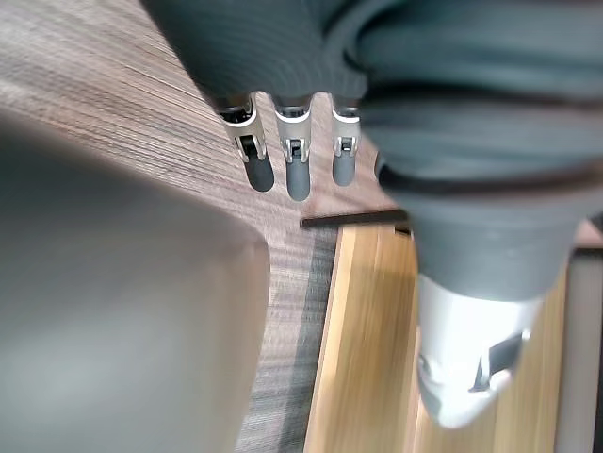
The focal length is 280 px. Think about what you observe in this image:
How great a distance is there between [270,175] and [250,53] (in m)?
0.10

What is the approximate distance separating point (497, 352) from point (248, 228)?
135 mm

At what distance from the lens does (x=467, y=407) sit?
7.7cm

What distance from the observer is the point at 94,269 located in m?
0.09

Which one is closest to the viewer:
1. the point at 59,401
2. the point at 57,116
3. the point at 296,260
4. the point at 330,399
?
the point at 59,401

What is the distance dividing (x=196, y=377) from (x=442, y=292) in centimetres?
9.1

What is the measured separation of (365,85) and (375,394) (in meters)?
0.55

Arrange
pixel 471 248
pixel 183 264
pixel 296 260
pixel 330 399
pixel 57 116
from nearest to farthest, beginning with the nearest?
pixel 471 248, pixel 183 264, pixel 57 116, pixel 330 399, pixel 296 260

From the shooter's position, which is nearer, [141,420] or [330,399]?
[141,420]

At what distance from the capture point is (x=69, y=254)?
0.280ft

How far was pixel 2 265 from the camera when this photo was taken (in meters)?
0.07

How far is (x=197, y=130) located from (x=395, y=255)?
399 mm

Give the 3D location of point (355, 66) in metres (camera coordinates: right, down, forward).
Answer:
(0.010, -0.036, 0.061)

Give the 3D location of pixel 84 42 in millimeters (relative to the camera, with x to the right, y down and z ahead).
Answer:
(-278, -234, 348)

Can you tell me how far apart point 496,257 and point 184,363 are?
10.2cm

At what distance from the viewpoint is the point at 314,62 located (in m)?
0.07

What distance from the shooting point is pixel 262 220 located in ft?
1.61

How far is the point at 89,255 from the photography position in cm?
8.9

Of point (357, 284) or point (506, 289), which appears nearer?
point (506, 289)

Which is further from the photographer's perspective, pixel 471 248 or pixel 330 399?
pixel 330 399

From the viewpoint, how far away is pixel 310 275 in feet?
1.81

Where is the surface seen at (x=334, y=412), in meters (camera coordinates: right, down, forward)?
(0.041, 0.285, 0.452)

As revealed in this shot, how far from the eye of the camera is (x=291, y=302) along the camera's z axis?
1.724 feet
